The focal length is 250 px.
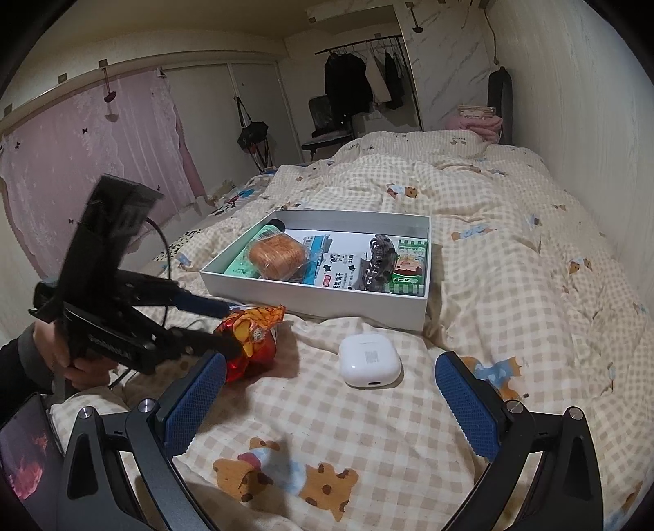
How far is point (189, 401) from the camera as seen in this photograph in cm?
7.2

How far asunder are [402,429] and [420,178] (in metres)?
0.502

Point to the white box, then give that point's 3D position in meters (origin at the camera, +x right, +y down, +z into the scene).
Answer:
(319,300), at (-0.010, 0.020, 0.237)

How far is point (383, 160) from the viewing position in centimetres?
55.5

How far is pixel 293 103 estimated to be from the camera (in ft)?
7.875

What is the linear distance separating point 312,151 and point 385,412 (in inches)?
103.79

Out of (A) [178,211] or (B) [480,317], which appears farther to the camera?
(A) [178,211]

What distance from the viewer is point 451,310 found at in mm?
230

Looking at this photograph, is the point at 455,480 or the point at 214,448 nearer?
the point at 455,480

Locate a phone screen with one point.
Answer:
(29,462)

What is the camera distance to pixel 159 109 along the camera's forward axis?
3.746 ft

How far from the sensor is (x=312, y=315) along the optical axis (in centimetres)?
25.2

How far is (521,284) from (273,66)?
3.189m

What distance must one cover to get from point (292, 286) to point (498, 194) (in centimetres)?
40.1

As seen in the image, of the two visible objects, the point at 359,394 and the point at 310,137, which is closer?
the point at 359,394

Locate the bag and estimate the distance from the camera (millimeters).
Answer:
[254, 339], 169 millimeters

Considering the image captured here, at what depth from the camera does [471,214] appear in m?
0.384

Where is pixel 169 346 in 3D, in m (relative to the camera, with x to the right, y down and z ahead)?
(-0.098, 0.041, 0.129)

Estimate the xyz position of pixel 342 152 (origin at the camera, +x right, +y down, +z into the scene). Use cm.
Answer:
(6.5, -66.3, 119.4)

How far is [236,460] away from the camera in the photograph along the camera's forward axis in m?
0.105

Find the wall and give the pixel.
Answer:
(581, 123)
